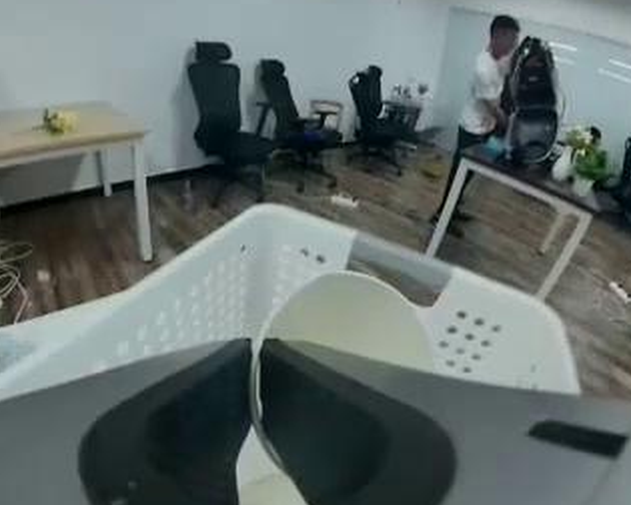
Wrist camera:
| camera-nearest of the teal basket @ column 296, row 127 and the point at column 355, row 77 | no teal basket in this image |
| the point at column 299, row 35–the point at column 49, row 121 distance | 8 feet |
| straight-line distance the point at column 481, row 349 to the point at column 1, row 285 | 6 feet |
| pixel of the white basket | column 203, row 267 |
